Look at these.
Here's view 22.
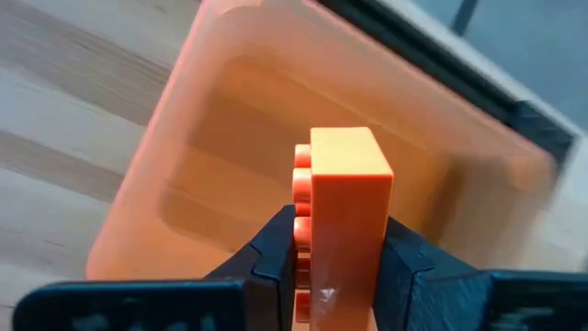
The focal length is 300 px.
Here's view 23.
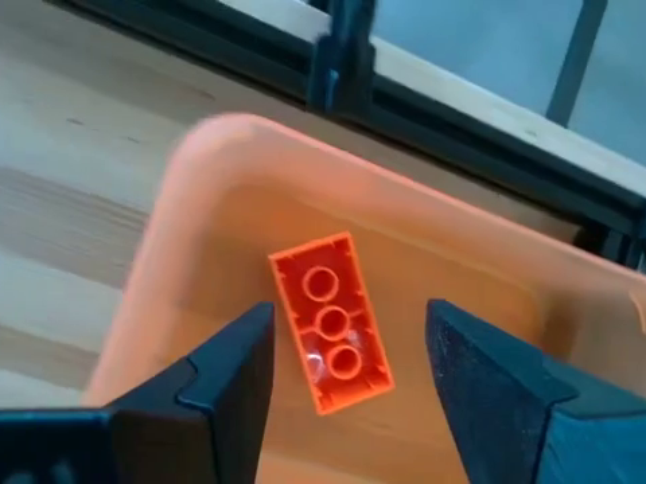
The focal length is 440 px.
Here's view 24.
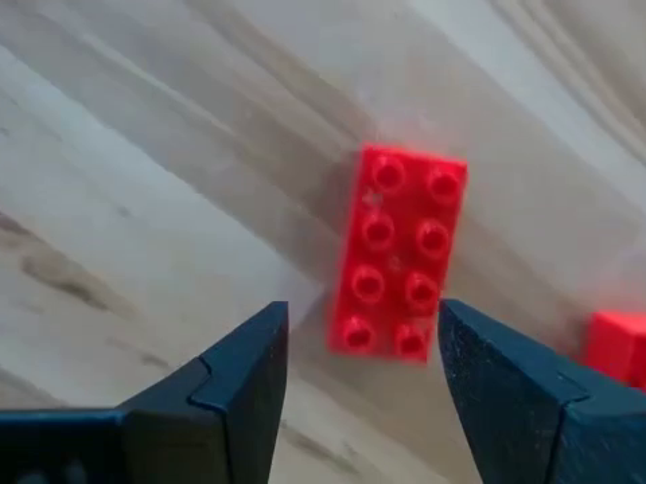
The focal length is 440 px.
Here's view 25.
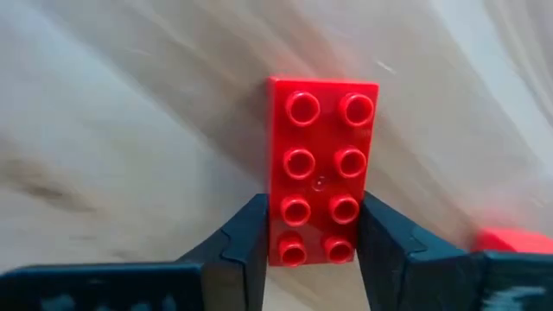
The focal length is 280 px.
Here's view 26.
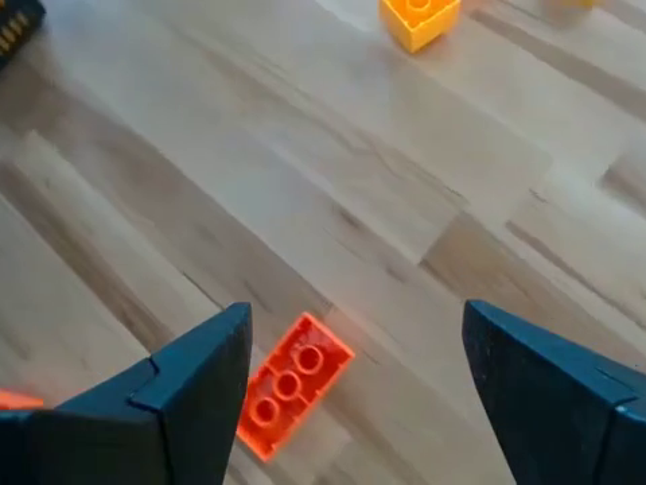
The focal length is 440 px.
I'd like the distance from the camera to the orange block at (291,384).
208mm

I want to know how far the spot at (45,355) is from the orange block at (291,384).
153mm

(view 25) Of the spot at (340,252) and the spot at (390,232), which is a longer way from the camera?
the spot at (340,252)

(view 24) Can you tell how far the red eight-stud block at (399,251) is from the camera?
129mm

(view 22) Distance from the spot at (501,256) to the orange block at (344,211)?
143mm

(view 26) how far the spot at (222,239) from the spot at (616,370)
211mm

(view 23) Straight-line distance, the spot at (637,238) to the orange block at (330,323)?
148mm

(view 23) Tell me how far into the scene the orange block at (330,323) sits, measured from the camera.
173mm

